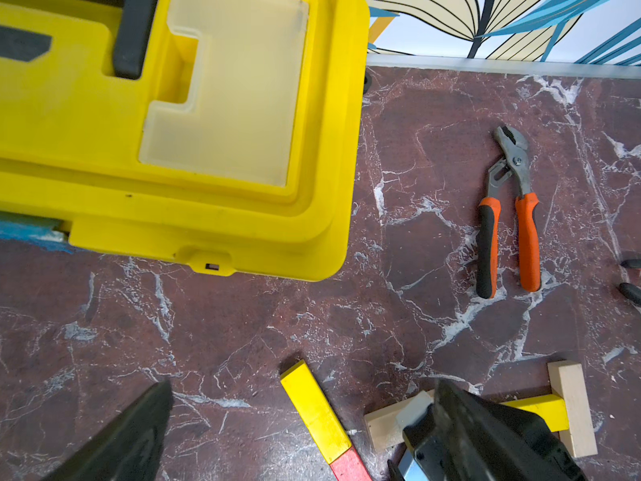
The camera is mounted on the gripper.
What's nearer the camera in this picture, point column 203, row 341 or point column 444, row 269? Reply in plain English. For point column 203, row 341 versus point column 444, row 269, closer to the camera is point column 203, row 341.
How far back from the lens is point column 114, row 190? A rough figure will do. Reply in plain English. The camera depth at point column 114, row 190 is 4 inches.
Work out whether point column 390, row 239 or point column 450, row 387 is the more distant one. Reply in plain English. When point column 390, row 239 and point column 450, row 387 are compared by camera distance, the farther is point column 390, row 239.
i need the depth for point column 185, row 402
A rough figure will do. Reply in plain English. The camera sees point column 185, row 402 at a depth of 10 inches.
What's the distance to point column 518, row 198 from the camera position? A rough figure will do. Reply in plain English. Along the camera's viewing axis, point column 518, row 198 is 14 inches out.
How much is the distance from point column 114, row 190 to point column 444, row 269? A rough figure will do. Reply in plain English. The vector from point column 114, row 190 to point column 444, row 269 has a length of 13 inches.
Please give distance of point column 390, row 239 from point column 203, row 341. A rough figure will do. Reply in plain English. A straight line from point column 390, row 239 to point column 203, row 341 would be 9 inches long.
